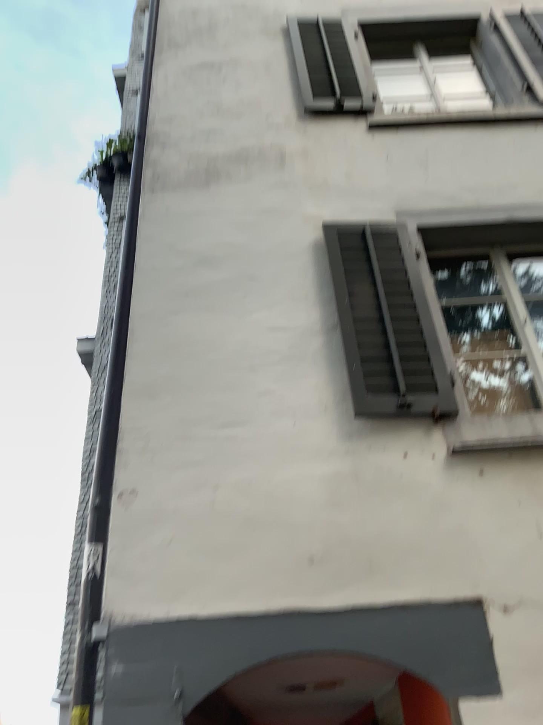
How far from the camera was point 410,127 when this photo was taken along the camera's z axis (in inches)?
175

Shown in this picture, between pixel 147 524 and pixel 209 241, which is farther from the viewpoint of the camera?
pixel 209 241

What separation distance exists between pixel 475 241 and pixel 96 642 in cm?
324

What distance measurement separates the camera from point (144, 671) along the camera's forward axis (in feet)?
8.31

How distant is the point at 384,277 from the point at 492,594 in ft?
5.88

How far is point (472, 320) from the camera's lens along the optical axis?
4766mm

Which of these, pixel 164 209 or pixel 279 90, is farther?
pixel 279 90

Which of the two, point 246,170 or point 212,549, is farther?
point 246,170

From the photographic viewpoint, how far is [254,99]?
4.66m

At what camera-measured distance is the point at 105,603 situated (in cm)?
272

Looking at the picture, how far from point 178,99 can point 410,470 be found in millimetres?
3392

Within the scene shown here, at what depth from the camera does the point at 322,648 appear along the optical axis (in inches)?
102

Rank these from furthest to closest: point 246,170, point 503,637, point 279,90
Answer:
point 279,90, point 246,170, point 503,637

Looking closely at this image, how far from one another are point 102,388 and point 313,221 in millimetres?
1686

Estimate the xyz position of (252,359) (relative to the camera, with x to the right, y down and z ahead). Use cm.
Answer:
(-12, -1, 336)

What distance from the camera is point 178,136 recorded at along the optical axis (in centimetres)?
445

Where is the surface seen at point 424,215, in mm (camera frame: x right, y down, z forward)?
(980, -939, 3908)

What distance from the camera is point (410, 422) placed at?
310cm

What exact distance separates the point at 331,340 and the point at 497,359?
1.04m

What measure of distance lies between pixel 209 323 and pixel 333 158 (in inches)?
63.5

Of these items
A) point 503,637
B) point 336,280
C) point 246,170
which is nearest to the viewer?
point 503,637

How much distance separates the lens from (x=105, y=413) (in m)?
3.31

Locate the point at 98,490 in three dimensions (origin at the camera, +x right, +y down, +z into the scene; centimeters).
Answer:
(-87, 65, 304)
